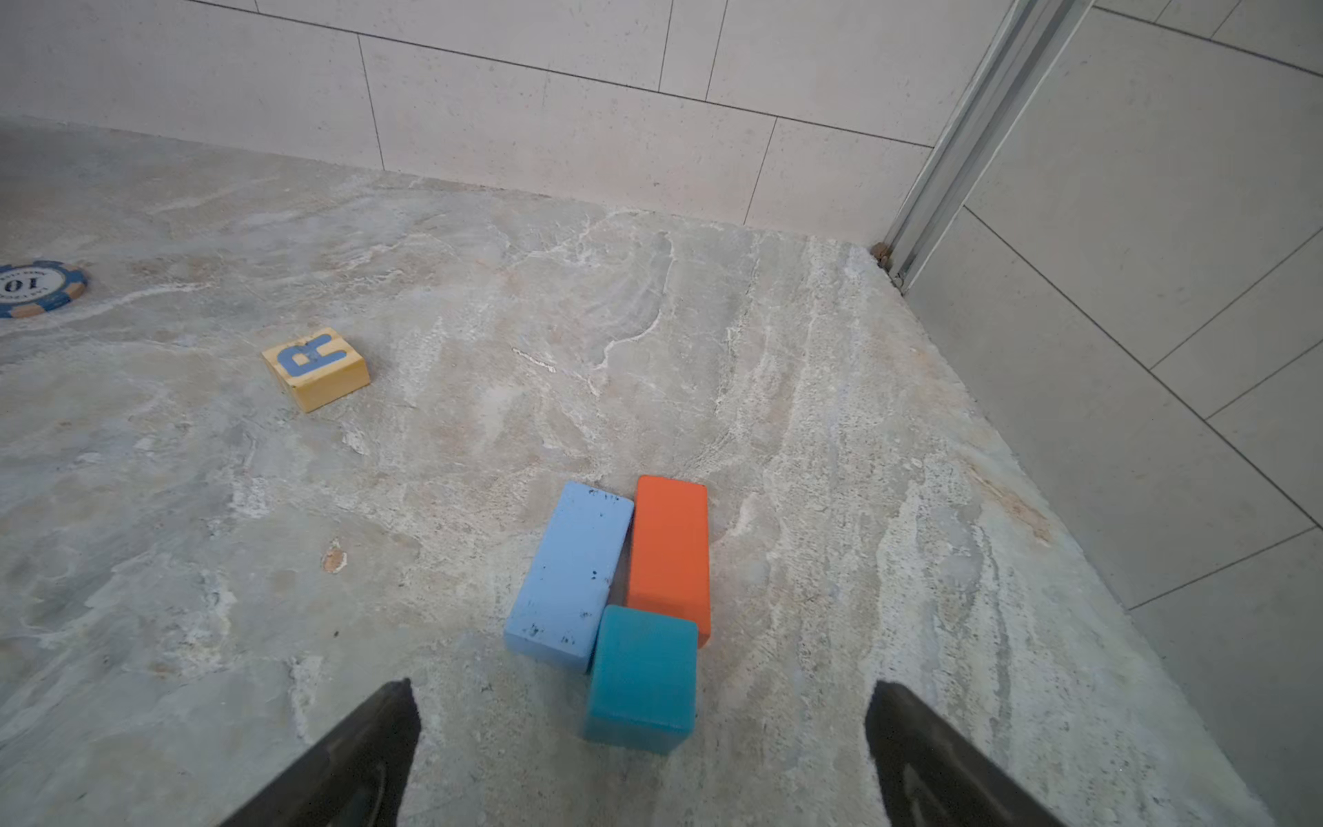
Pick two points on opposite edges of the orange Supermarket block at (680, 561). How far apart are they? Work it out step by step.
Physical size ≈ 3.0 cm
Edges: (630, 561), (708, 561)
Size in the image = 708 − 630 = 78 px
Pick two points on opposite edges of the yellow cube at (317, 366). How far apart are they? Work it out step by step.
Physical size ≈ 3.1 cm
Edges: (304, 337), (333, 400)
Size in the image = √((333 − 304)² + (400 − 337)²) = 69 px
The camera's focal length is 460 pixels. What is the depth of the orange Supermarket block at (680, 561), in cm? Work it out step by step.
Distance = focal length × physical size ÷ size in the image = 460 × 3.0 ÷ 78 = 17.7 cm
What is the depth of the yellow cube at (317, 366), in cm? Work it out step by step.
Distance = focal length × physical size ÷ size in the image = 460 × 3.1 ÷ 69 = 20.7 cm
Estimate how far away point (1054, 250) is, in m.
0.33
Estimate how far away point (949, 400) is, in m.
0.30
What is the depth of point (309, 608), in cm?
15.7
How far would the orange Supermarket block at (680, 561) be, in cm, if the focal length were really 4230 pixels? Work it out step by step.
Distance = focal length × physical size ÷ size in the image = 4230 × 3.0 ÷ 78 = 162.7 cm
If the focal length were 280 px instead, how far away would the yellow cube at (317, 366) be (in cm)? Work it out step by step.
Distance = focal length × physical size ÷ size in the image = 280 × 3.1 ÷ 69 = 12.6 cm
